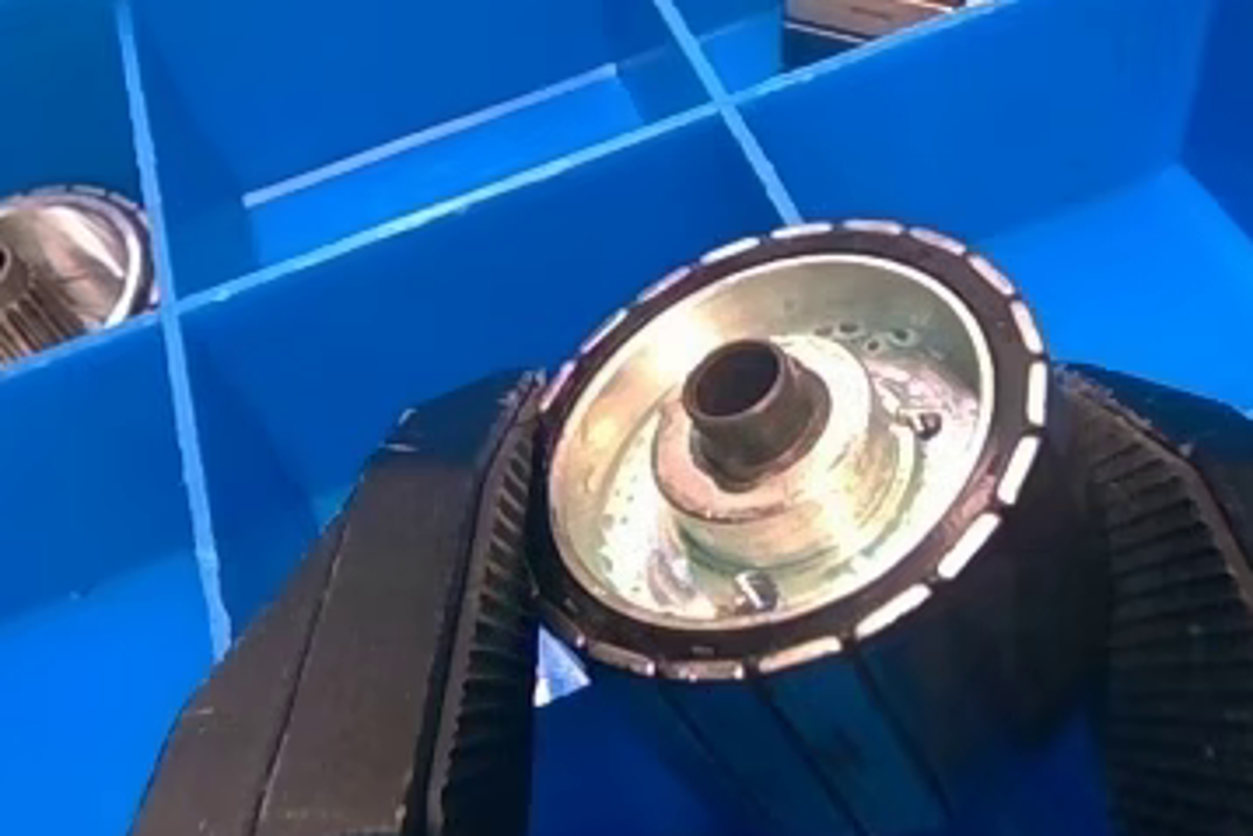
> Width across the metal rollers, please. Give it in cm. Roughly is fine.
3 centimeters
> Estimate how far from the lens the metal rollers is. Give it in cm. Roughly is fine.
8 centimeters
